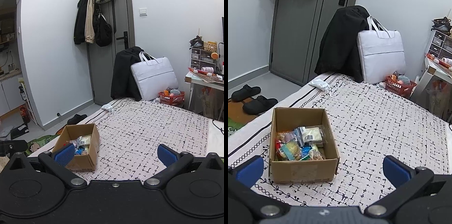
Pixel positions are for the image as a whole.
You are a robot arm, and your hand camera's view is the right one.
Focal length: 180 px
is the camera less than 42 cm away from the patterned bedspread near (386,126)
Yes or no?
No
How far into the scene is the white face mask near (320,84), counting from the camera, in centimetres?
Approximately 79.6 cm.
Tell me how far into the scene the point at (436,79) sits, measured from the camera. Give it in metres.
1.135 m or so.
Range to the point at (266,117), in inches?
Maybe 23.3 in.
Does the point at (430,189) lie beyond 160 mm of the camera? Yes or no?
No
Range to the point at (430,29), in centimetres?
105.6 cm from the camera.
